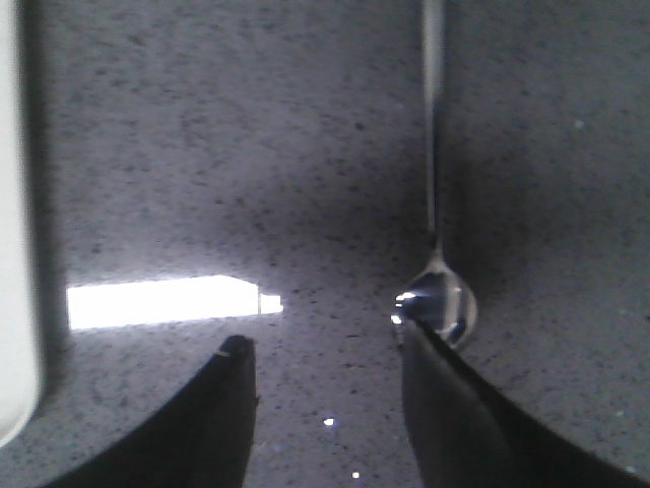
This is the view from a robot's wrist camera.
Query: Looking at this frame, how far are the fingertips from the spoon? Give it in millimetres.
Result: roughly 114 mm
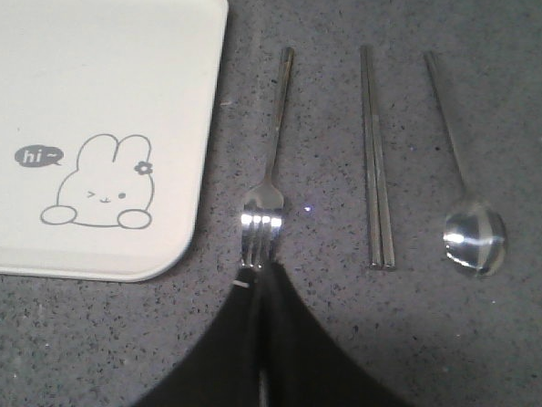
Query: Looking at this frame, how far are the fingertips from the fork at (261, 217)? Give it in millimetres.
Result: roughly 161 mm
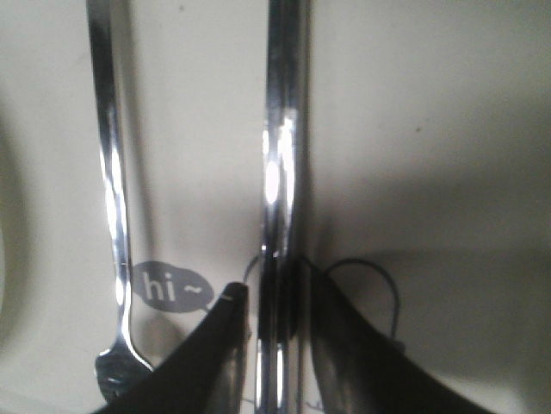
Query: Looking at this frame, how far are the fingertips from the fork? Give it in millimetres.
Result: roughly 61 mm
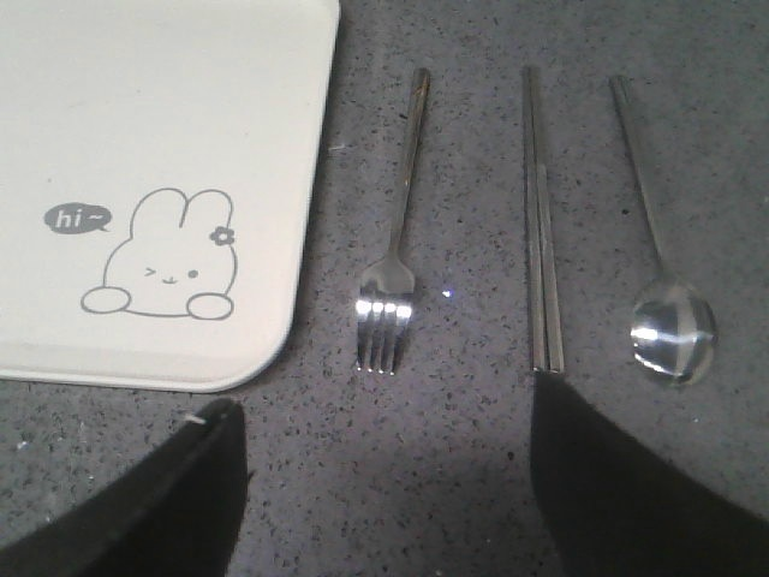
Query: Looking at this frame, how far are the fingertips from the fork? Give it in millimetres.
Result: roughly 152 mm
